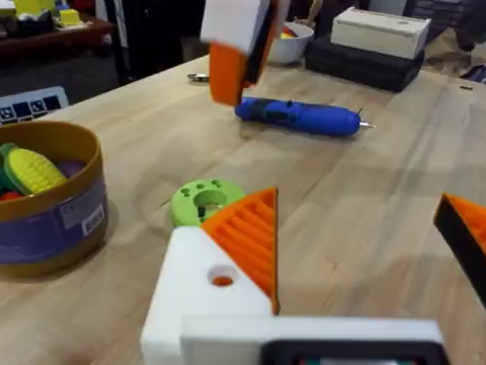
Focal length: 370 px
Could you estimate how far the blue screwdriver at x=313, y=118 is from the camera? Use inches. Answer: 22.8 inches
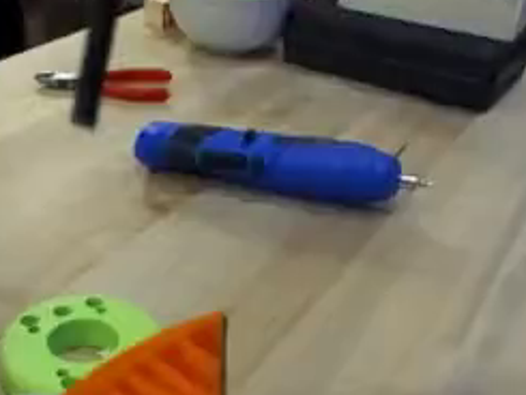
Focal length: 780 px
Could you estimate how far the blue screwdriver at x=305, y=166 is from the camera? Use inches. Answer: 22.8 inches
